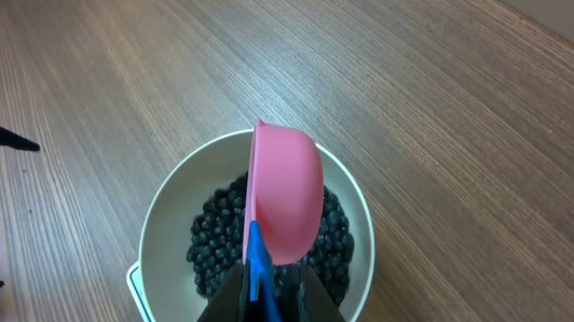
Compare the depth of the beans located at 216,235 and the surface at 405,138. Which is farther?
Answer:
Probably the surface at 405,138.
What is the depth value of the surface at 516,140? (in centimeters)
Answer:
Around 31 cm.
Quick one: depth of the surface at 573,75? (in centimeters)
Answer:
It's roughly 32 cm from the lens.
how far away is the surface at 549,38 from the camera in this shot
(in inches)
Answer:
I'd say 13 in.
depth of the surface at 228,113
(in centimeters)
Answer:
Maybe 40 cm.
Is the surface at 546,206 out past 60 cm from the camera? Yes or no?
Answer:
no
